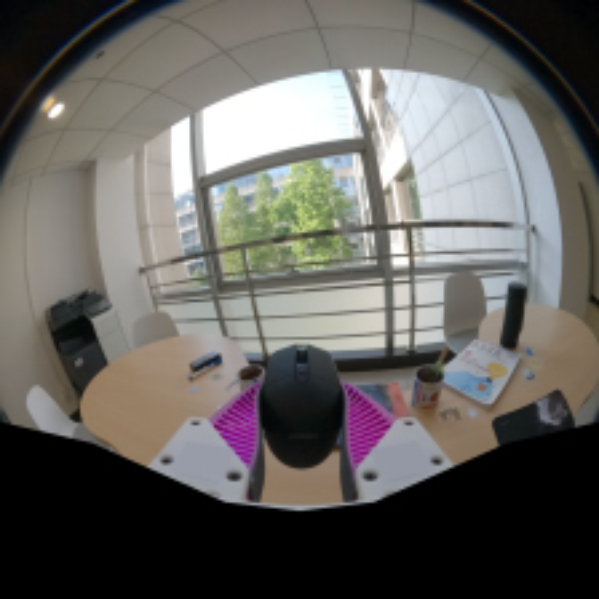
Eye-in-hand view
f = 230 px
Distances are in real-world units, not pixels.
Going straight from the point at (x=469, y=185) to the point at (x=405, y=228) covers 1.19 m.
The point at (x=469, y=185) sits 1.70 m from the camera.
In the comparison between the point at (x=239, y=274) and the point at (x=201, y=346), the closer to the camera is the point at (x=201, y=346).
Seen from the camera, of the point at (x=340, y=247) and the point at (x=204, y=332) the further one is the point at (x=204, y=332).
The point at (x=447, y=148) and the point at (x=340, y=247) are 1.63 m apart.
